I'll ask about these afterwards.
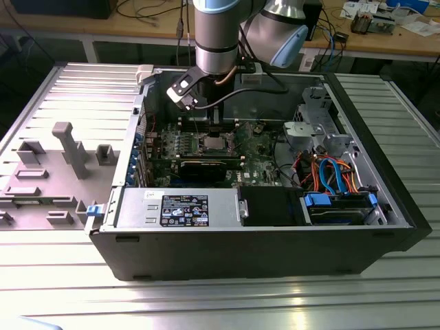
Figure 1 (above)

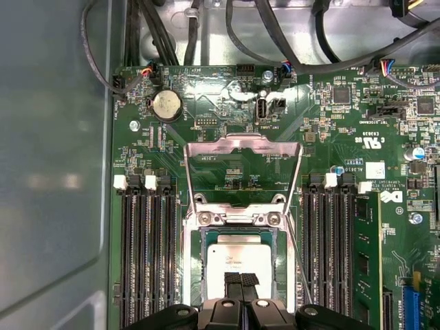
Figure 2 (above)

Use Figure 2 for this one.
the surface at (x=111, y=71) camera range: 19 centimeters.
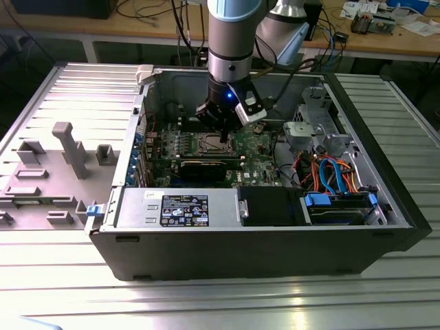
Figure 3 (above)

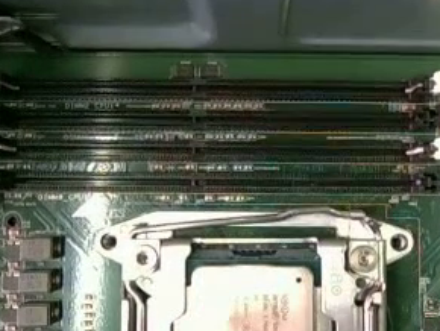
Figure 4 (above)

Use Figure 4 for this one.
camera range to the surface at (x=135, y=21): 19 centimeters.
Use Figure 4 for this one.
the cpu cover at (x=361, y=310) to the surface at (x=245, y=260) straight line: 4 centimeters.
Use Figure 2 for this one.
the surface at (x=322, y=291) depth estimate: 18 centimeters.
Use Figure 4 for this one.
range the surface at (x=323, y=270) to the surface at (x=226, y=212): 4 centimeters.
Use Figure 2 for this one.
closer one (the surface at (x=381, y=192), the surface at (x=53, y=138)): The surface at (x=53, y=138).
